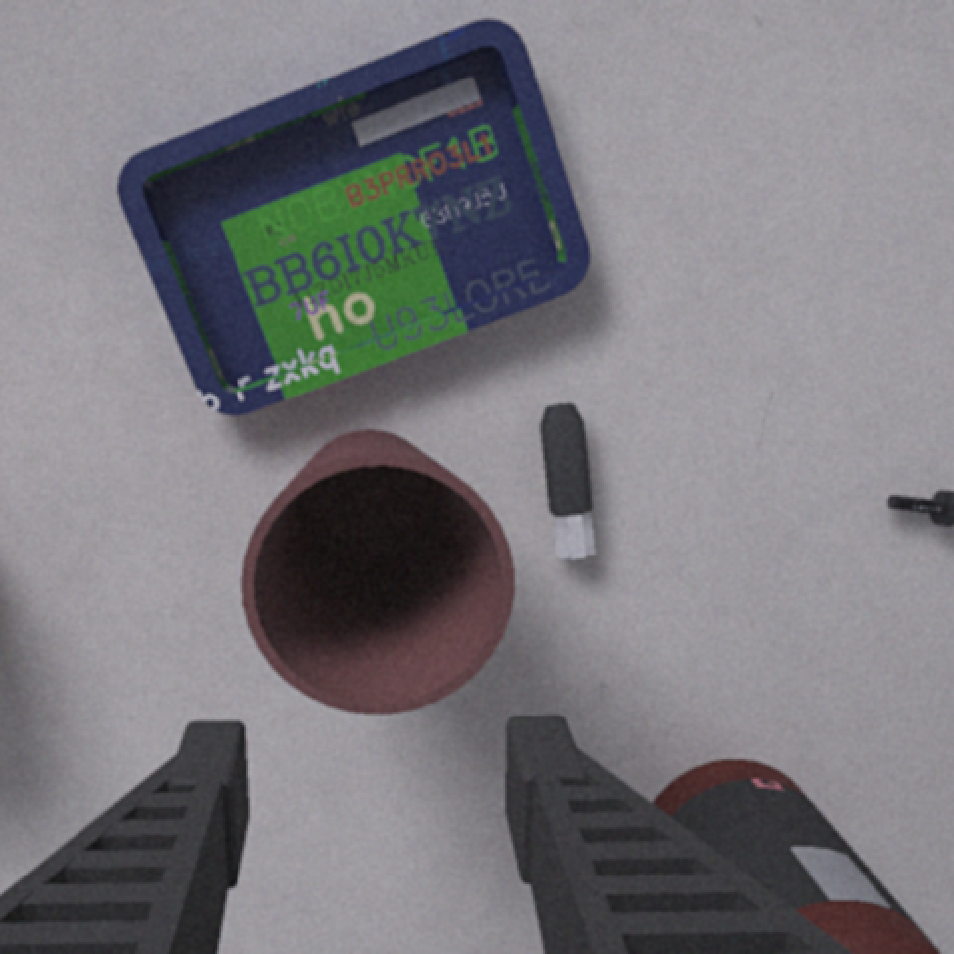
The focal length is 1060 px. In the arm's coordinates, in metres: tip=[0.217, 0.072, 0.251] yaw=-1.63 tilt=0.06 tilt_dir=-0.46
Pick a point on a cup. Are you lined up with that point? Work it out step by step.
Cup: at (376, 577)
Going straight down, the gripper lands at: (357, 481)
Gap right in the picture ≈ 0.005 m
Gap up in the picture ≈ -0.029 m
Picture right, in the arm's axes = (cos(yaw), sin(yaw)) = (cos(-1.63), sin(-1.63)) = (-0.059, -0.998)
Picture up, in the arm's axes = (-sin(yaw), cos(yaw)) = (0.998, -0.059)
Move = gap right * picture right + gap up * picture up = 0.005 * (-0.059, -0.998) + (-0.029) * (0.998, -0.059) = (-0.029, -0.003) m
Goal = tip + move = (0.217, 0.072) + (-0.029, -0.003) = (0.188, 0.069) m
Distance to move = sqrt((-0.029)^2 + (-0.003)^2) = 0.029 m
Lined up (within 0.02 m)? 0.029 >= 0.02, so no
